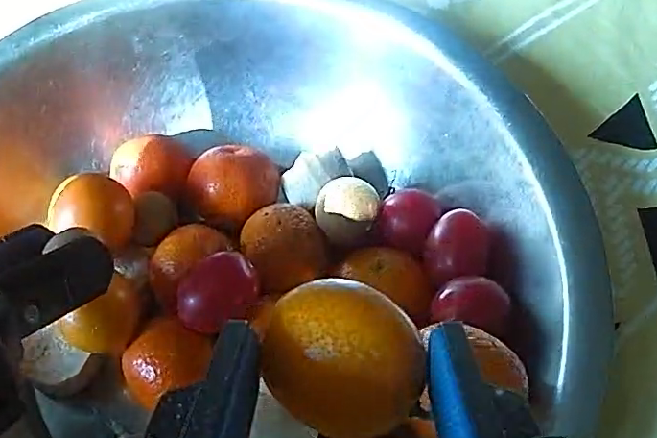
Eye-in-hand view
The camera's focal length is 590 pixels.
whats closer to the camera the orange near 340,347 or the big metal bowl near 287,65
The orange.
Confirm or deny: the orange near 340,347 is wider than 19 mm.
Yes.
